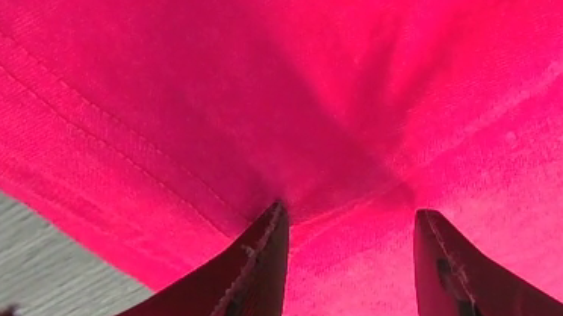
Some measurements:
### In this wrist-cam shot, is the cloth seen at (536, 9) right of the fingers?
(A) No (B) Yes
B

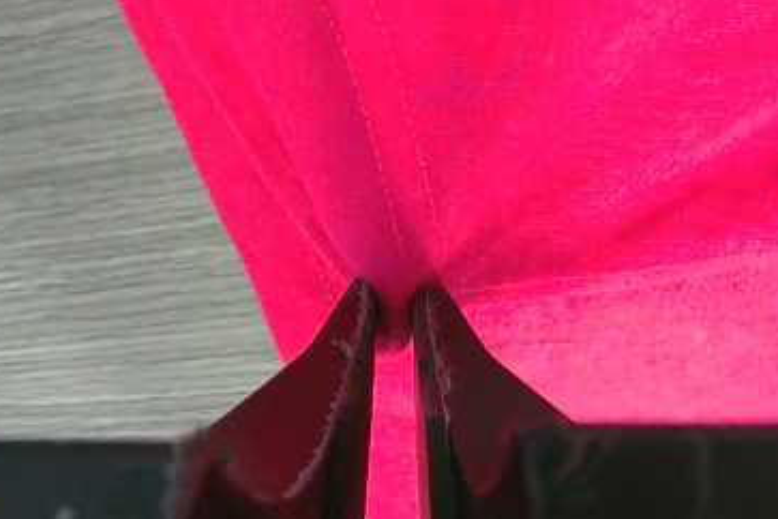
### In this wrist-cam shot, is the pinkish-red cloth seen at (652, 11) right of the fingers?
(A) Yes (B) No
A

